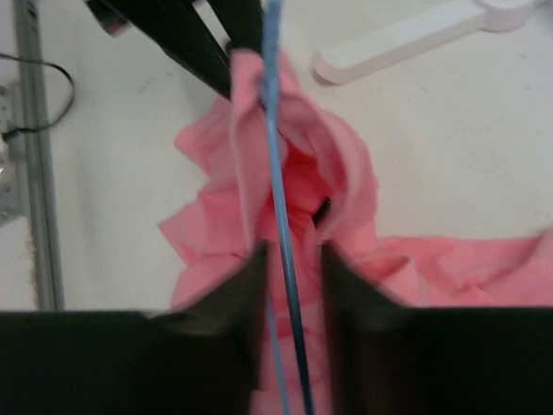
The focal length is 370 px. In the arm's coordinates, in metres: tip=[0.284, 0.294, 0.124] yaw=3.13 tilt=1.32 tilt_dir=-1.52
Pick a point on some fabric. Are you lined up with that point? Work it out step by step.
Fabric: pixel (546, 270)
Spot straight below the gripper: (334, 306)
Error right in the image ≈ 0.138 m
Error up in the image ≈ 0.012 m
Image right, in the arm's axes = (cos(yaw), sin(yaw)) = (cos(3.13), sin(3.13)) = (-1.000, 0.012)
Image up, in the arm's axes = (-sin(yaw), cos(yaw)) = (-0.012, -1.000)
Move = error right × image right + error up × image up = 0.138 × (-1.000, 0.012) + 0.012 × (-0.012, -1.000) = (-0.138, -0.010) m
Goal = tip + move = (0.284, 0.294) + (-0.138, -0.010) = (0.146, 0.284) m
Length of the move = √((-0.138)² + (-0.010)²) = 0.138 m
Lined up (within 0.02 m)? 0.138 ≥ 0.02, so no
